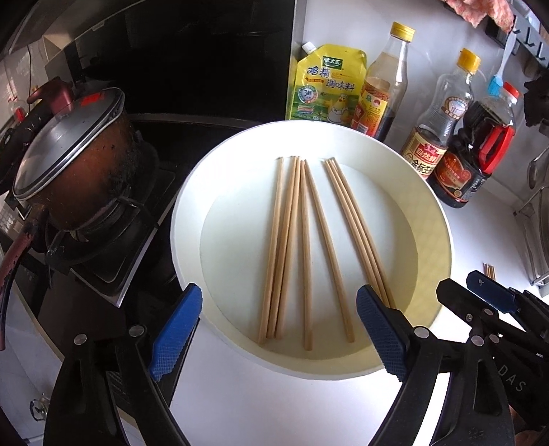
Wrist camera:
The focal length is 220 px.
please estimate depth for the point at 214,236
23.7 centimetres.
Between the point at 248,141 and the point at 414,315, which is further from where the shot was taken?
The point at 248,141.
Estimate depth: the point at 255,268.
22.0 centimetres.
